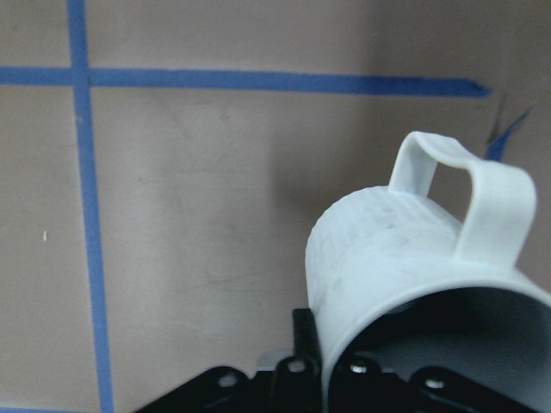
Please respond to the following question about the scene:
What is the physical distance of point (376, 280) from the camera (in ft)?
0.418

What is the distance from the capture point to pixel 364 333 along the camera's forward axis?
192mm

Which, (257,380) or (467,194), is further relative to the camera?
(467,194)

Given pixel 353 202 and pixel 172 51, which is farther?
pixel 172 51

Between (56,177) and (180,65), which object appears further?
(56,177)

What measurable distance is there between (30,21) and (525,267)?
0.328 meters

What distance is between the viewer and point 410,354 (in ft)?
0.594

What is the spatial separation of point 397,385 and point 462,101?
180mm

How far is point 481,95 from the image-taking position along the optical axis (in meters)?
0.226

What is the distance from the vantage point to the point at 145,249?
258 millimetres

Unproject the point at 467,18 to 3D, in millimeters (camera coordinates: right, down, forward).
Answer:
(100, -101, 216)

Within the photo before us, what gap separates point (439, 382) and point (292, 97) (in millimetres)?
169

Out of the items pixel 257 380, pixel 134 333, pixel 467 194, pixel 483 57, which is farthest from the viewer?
pixel 134 333

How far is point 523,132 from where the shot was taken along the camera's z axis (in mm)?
232

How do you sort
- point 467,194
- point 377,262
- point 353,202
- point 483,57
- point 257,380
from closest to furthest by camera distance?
point 257,380 → point 377,262 → point 353,202 → point 483,57 → point 467,194

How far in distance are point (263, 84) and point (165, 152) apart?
0.071 metres

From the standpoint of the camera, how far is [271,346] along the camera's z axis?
27.7cm

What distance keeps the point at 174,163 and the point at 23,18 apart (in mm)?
112

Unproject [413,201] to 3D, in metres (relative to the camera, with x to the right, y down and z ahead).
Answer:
(0.060, -0.002, 0.183)

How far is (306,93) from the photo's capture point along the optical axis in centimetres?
22.8

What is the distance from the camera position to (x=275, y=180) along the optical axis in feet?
0.797

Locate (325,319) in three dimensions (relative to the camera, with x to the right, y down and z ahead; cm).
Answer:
(1.4, 3.8, 13.3)

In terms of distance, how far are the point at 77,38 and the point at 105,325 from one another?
18.3 centimetres
